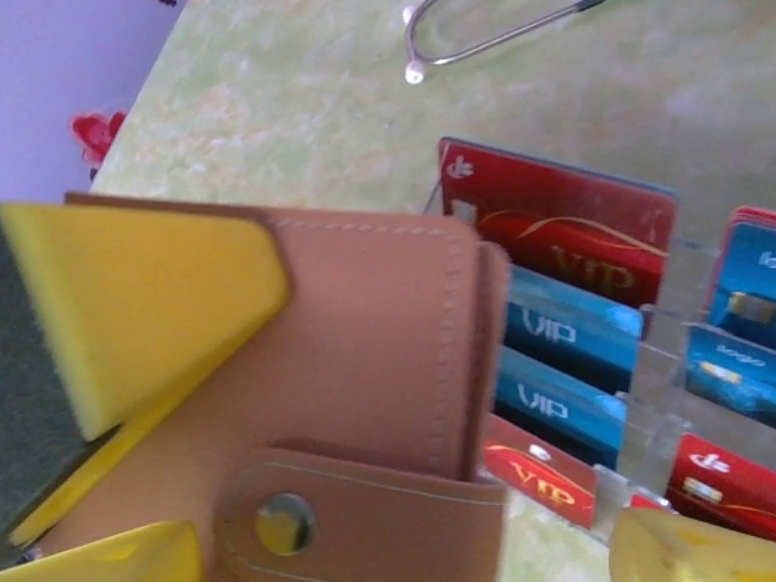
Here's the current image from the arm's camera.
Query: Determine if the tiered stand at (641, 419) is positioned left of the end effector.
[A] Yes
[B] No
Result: B
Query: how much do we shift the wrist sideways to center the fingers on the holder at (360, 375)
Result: 7 mm to the left
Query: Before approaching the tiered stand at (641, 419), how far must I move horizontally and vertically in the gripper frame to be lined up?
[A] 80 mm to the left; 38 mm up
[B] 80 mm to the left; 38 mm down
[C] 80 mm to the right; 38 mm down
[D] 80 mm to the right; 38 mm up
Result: C
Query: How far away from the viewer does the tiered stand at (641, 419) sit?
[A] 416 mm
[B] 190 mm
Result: B
